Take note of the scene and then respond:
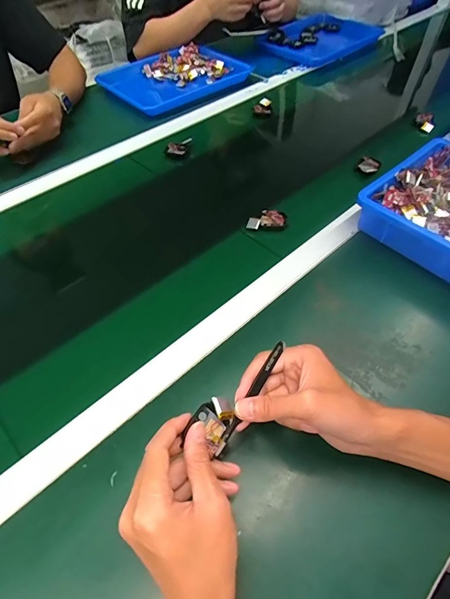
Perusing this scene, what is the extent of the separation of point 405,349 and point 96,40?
2261 mm

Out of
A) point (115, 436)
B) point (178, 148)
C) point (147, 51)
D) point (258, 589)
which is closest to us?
point (258, 589)

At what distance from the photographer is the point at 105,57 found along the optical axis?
202.6 centimetres

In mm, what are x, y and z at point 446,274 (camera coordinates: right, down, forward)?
(306, -35, 500)

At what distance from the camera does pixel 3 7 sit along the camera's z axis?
0.792m

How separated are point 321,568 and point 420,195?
0.484 metres

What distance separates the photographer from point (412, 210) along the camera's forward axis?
0.514 m

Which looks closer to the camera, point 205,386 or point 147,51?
point 205,386

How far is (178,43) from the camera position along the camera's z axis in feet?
3.179

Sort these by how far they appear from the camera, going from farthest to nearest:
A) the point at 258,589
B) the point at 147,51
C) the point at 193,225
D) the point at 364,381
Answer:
the point at 193,225 → the point at 147,51 → the point at 364,381 → the point at 258,589

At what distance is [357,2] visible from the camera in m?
1.082

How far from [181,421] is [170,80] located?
90.1 centimetres

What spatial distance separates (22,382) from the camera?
43.1 cm

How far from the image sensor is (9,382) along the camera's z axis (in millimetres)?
429

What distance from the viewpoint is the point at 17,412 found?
0.408m

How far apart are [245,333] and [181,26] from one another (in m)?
0.900

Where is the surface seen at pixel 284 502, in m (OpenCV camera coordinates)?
(0.057, 0.196, 0.350)

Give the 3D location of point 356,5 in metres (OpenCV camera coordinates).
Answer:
(0.396, -0.884, 1.088)

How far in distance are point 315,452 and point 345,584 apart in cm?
11.0

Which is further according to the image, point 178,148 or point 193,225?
point 193,225

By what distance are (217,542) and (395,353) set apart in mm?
305

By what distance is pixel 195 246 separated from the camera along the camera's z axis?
1.357m
